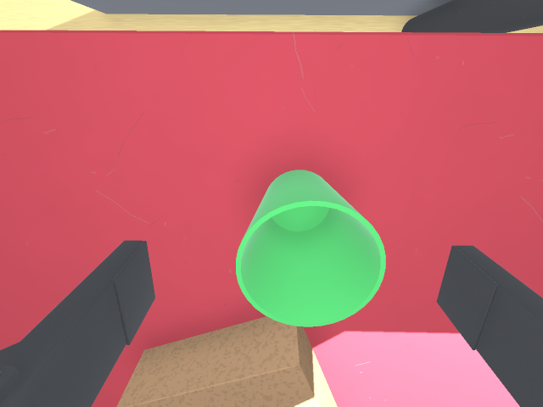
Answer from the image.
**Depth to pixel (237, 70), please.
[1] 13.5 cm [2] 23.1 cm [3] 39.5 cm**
2

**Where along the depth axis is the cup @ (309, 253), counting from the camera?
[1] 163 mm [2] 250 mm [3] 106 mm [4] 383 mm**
2

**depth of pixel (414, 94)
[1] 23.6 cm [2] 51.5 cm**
1

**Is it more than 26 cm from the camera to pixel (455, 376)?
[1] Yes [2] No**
1

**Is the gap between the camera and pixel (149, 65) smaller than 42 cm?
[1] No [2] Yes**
2

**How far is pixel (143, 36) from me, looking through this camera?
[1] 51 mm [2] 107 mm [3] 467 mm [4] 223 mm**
4

